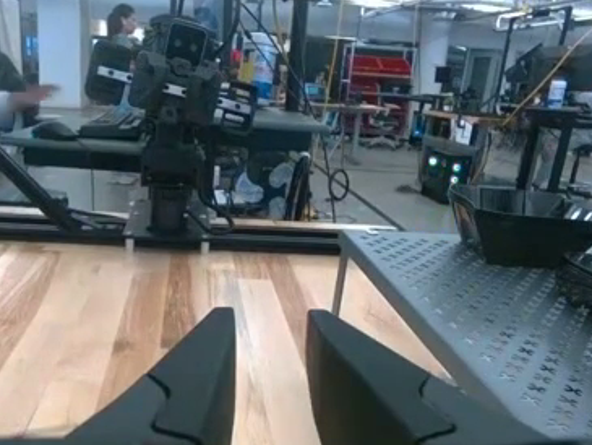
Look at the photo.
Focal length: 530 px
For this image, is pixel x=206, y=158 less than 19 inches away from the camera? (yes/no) No.
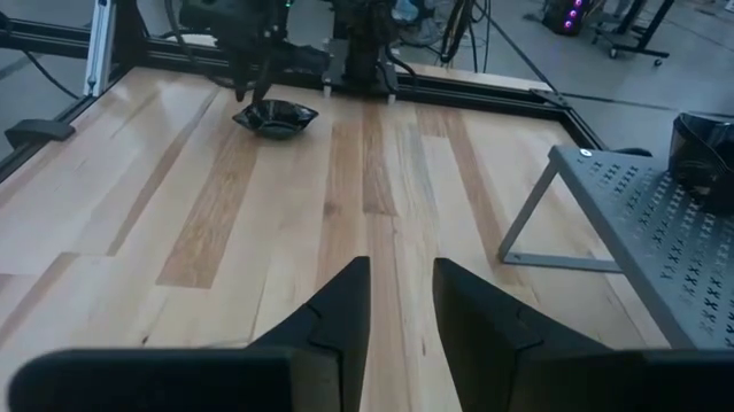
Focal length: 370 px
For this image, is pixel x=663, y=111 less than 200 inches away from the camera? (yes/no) Yes.
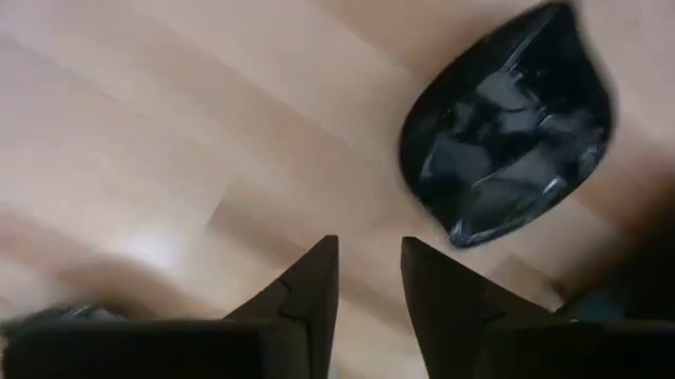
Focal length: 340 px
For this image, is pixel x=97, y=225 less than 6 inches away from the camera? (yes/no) No.
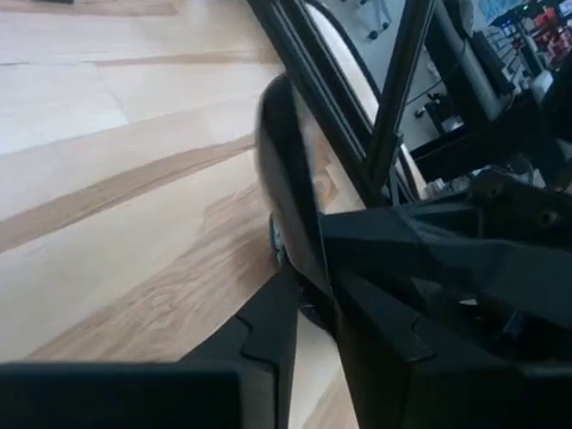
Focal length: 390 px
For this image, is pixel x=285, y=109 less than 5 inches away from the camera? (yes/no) Yes.
